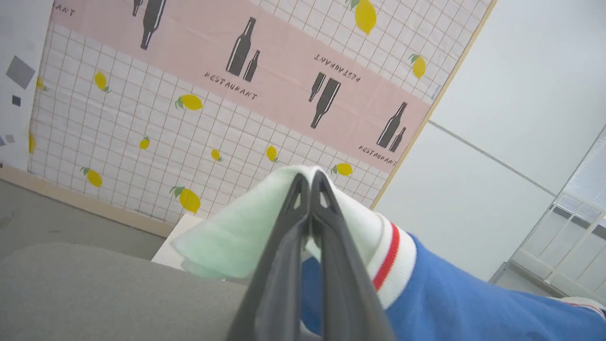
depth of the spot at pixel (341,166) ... 35.1 inches
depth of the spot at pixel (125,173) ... 31.3 inches
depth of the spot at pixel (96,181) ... 31.3 inches
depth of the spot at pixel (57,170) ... 30.0 inches
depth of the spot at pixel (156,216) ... 34.0 inches
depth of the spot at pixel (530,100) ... 41.2 inches
